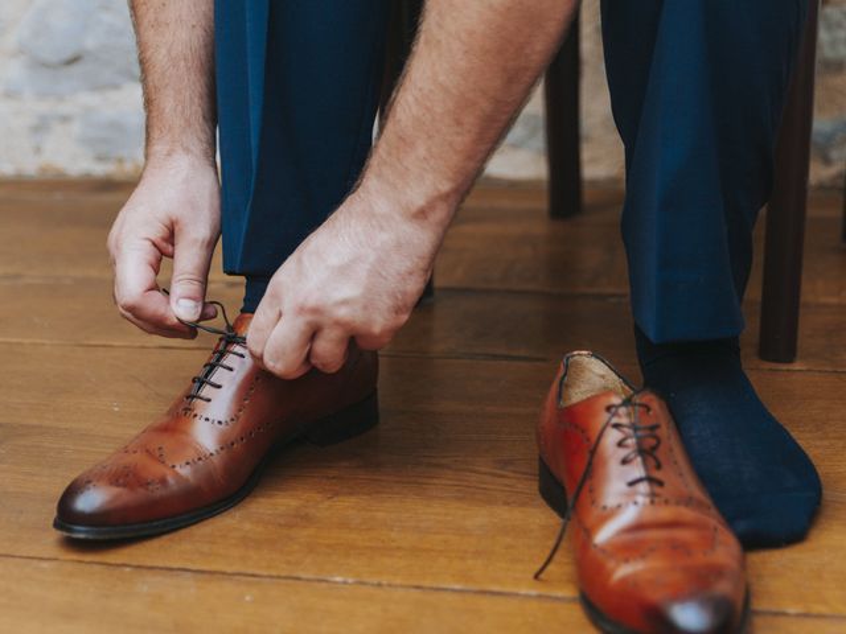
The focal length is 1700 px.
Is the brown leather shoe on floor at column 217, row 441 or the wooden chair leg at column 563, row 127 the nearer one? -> the brown leather shoe on floor
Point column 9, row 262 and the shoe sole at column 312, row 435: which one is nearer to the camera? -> the shoe sole at column 312, row 435
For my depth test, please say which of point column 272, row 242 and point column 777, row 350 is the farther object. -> point column 777, row 350
